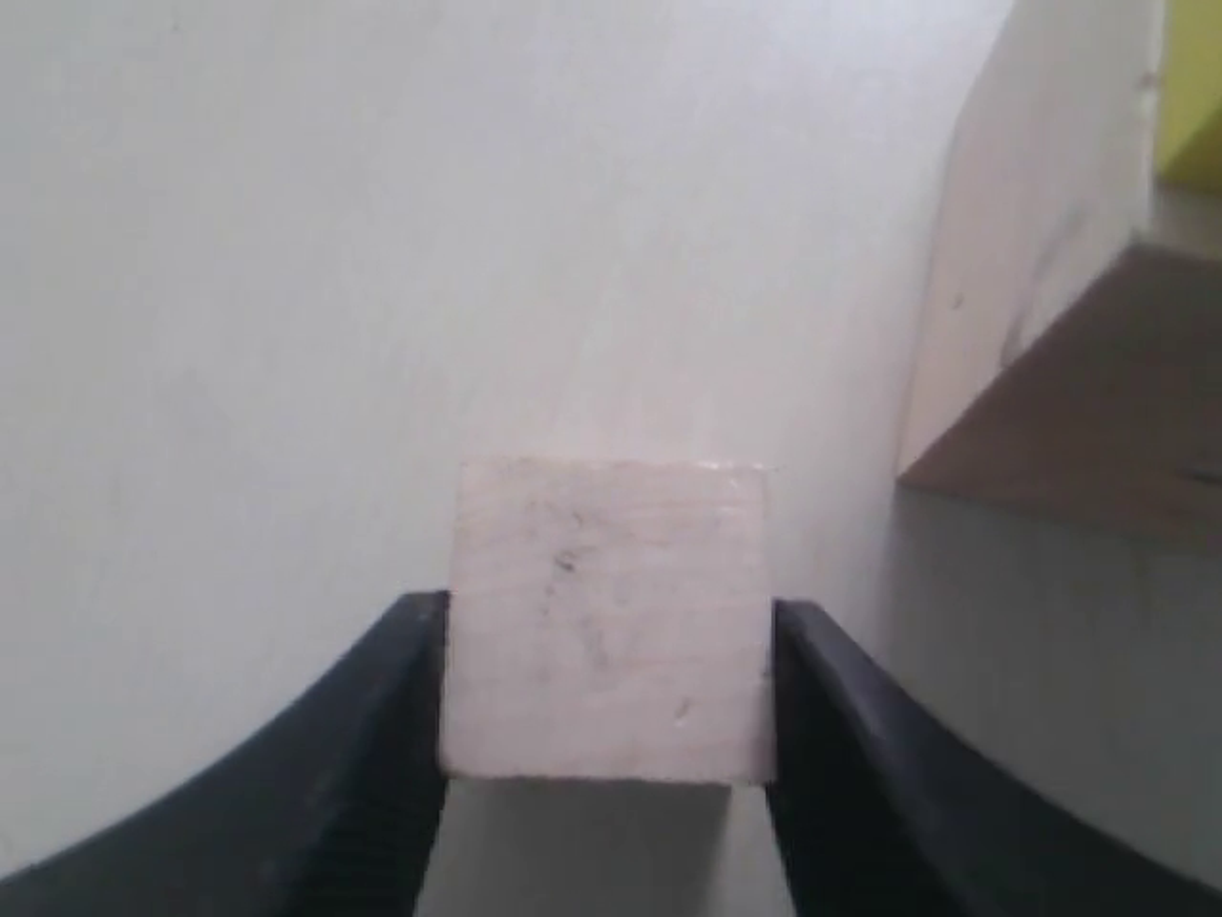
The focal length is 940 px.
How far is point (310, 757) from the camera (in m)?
0.079
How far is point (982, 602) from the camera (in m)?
0.155
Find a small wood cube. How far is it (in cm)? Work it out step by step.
Pixel: (608, 640)
Opposite edges: (450, 616), (770, 625)
Apparent size = √((770 - 450)² + (625 - 616)²) = 320 px
True size ≈ 3.9 cm
Depth = focal length × true size / apparent size = 940 × 3.9 / 320 = 11.5 cm
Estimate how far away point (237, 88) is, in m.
0.196
